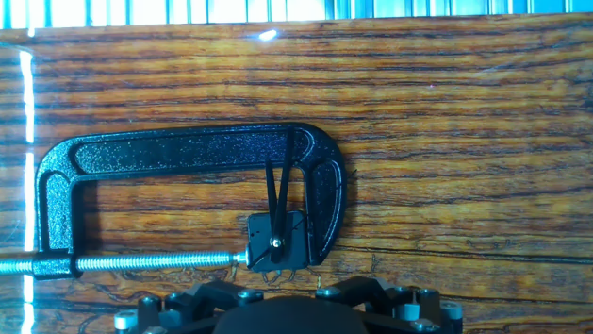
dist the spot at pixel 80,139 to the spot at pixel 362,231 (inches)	11
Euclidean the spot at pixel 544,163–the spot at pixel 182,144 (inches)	14
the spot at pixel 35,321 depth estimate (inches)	16
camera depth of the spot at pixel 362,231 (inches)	16
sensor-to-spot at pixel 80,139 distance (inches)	15
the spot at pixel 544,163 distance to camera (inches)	16
